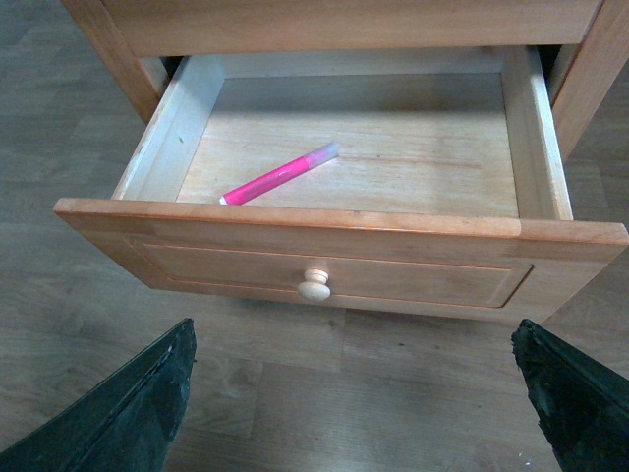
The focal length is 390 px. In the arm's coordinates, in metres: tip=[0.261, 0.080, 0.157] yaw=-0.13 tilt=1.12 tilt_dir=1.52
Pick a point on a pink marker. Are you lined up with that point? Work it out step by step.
Pink marker: pixel (280, 176)
Where the gripper would land if lowered vertically: (380, 469)
Error right in the image ≈ -0.073 m
Error up in the image ≈ 0.228 m
Image right, in the arm's axes = (cos(yaw), sin(yaw)) = (cos(-0.13), sin(-0.13)) = (0.992, -0.130)
Image up, in the arm's axes = (-sin(yaw), cos(yaw)) = (0.130, 0.992)
Move = error right × image right + error up × image up = -0.073 × (0.992, -0.130) + 0.228 × (0.130, 0.992) = (-0.043, 0.236) m
New position = tip + move = (0.261, 0.080) + (-0.043, 0.236) = (0.218, 0.316) m
Distance to move = √((-0.043)² + 0.236²) = 0.240 m
Lined up (within 0.02 m)? 0.240 ≥ 0.02, so no
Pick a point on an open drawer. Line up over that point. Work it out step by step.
Open drawer: pixel (423, 270)
Where the gripper would land if lowered vertically: (380, 469)
Error right in the image ≈ 0.042 m
Error up in the image ≈ 0.095 m
Image right, in the arm's axes = (cos(yaw), sin(yaw)) = (cos(-0.13), sin(-0.13)) = (0.992, -0.130)
Image up, in the arm's axes = (-sin(yaw), cos(yaw)) = (0.130, 0.992)
Move = error right × image right + error up × image up = 0.042 × (0.992, -0.130) + 0.095 × (0.130, 0.992) = (0.054, 0.089) m
New position = tip + move = (0.261, 0.080) + (0.054, 0.089) = (0.315, 0.169) m
Distance to move = √(0.054² + 0.089²) = 0.104 m
Already lined up (within 0.02 m)? 0.104 ≥ 0.02, so no
